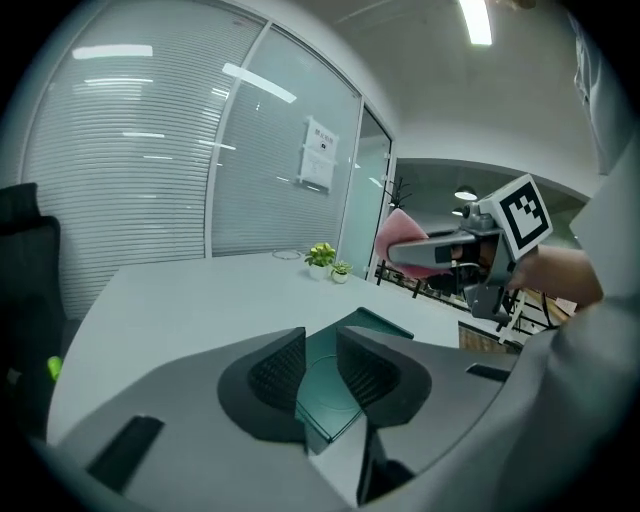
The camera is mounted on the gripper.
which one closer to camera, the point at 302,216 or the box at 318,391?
box at 318,391
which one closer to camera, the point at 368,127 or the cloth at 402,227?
cloth at 402,227
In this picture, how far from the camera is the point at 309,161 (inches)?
36.4
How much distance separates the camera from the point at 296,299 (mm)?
457
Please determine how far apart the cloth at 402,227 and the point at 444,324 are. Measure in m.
0.456
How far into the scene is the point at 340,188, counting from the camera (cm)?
121.7
